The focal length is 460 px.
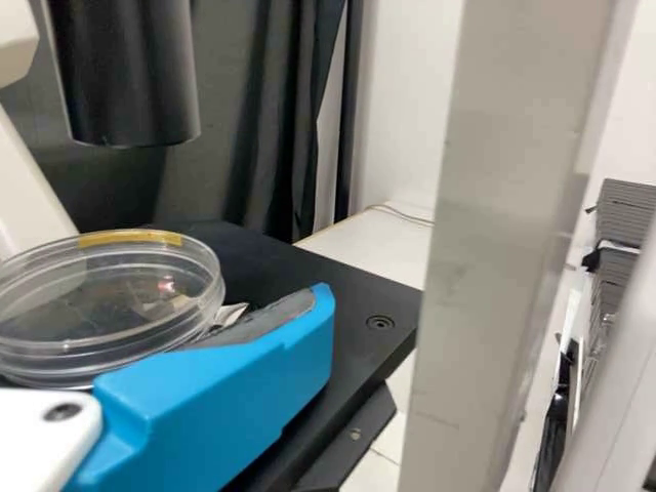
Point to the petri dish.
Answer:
[103, 306]

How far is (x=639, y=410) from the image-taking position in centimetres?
12.8

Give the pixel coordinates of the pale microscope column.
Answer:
[502,246]
